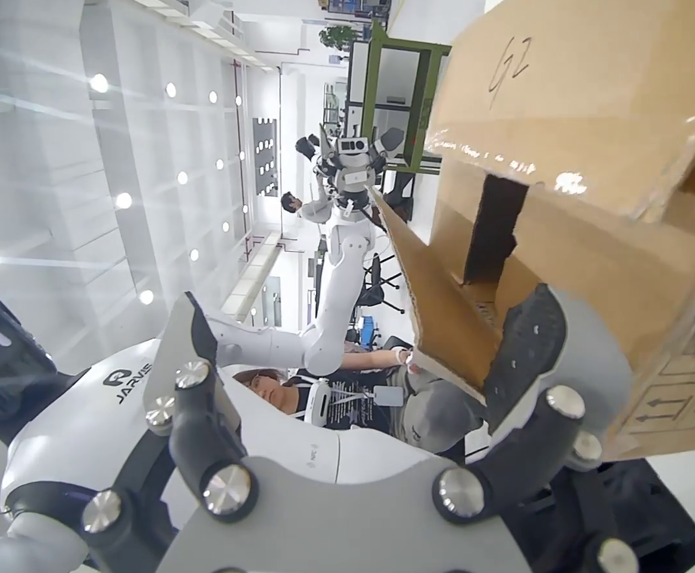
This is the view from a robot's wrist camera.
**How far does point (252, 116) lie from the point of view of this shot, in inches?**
257.7 inches

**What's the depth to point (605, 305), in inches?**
5.2 inches

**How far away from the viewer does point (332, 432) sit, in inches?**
21.2 inches

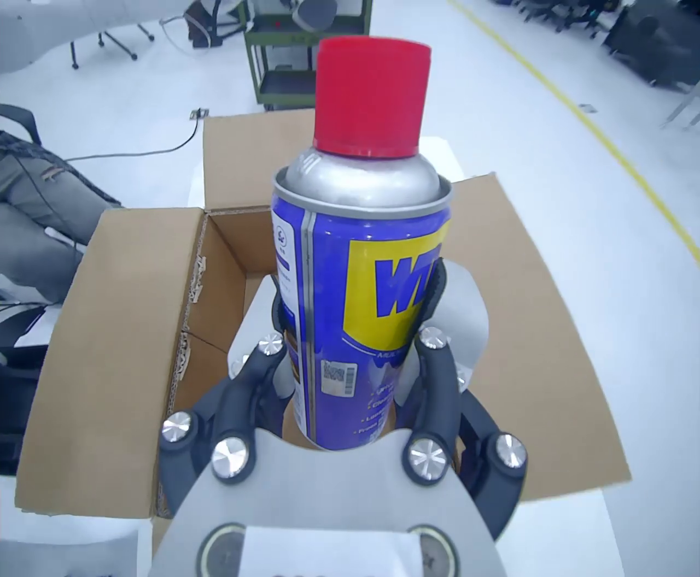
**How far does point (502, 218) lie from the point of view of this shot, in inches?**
10.3 inches

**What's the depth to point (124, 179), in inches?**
52.9 inches

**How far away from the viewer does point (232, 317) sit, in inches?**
14.5 inches

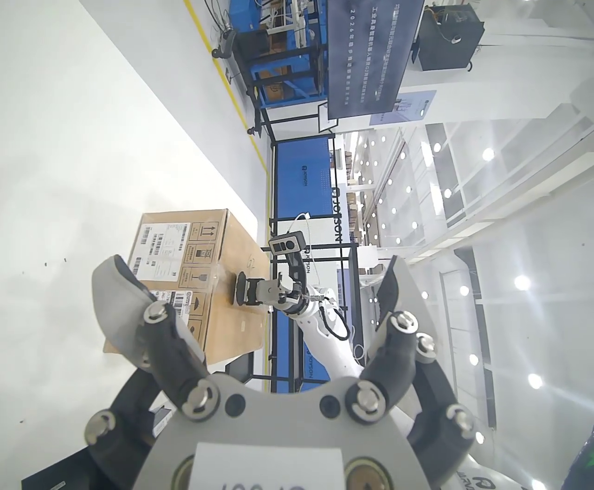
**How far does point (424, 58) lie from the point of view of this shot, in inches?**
109.3 inches

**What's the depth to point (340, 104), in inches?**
104.6 inches

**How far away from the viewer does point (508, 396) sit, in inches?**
134.9 inches

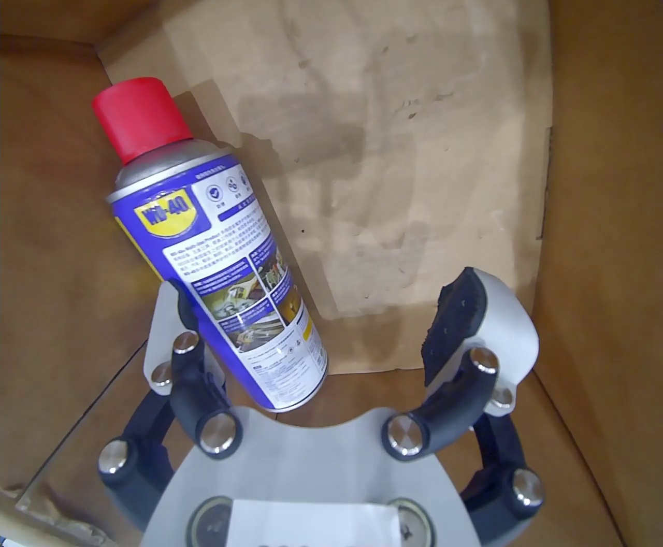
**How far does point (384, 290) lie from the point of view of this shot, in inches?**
7.0 inches

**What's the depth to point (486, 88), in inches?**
4.3 inches

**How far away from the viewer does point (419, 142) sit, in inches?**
5.0 inches

